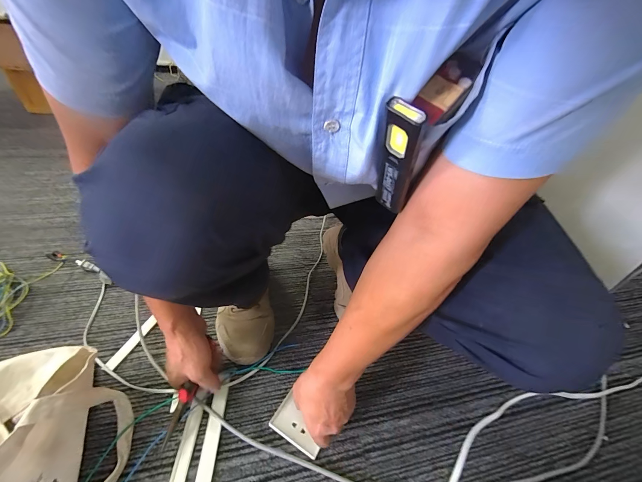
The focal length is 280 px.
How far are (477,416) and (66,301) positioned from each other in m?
0.850

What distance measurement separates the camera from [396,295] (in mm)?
248

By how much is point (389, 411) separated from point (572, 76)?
1.677 feet

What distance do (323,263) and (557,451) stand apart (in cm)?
56.2

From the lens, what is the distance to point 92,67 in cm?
21.1

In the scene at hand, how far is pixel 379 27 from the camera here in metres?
0.164

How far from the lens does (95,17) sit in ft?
0.619

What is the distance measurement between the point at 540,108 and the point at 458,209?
2.86 inches

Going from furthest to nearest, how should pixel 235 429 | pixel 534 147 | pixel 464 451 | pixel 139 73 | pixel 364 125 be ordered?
pixel 235 429 > pixel 464 451 > pixel 139 73 > pixel 364 125 > pixel 534 147

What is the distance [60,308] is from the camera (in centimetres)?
58.1

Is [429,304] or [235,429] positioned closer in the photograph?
[429,304]

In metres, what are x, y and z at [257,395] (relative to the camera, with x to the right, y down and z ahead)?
(-0.110, 0.269, 0.482)

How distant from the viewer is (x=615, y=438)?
479mm

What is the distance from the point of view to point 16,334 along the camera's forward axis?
1.754ft

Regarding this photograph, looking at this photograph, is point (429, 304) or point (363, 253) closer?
point (429, 304)

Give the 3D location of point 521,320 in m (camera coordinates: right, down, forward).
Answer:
(0.170, 0.067, 0.235)

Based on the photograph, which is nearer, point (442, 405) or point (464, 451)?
point (464, 451)

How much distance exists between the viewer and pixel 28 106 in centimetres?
143.5

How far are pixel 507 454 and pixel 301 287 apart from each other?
47.8cm

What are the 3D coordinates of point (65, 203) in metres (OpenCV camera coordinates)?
(-0.810, -0.120, 0.876)

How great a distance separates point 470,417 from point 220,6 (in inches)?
24.92

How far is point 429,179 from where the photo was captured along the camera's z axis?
213 millimetres

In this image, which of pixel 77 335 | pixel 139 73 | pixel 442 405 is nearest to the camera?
pixel 139 73
